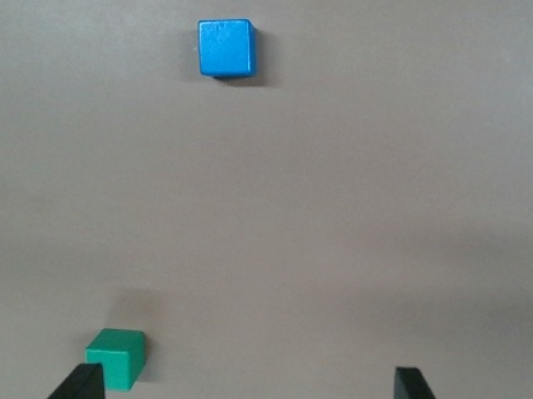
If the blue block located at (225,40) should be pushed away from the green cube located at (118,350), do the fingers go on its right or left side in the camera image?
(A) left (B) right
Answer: A
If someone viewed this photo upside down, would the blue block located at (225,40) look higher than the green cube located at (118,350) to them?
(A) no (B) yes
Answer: A
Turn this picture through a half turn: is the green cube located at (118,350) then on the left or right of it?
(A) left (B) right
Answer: B
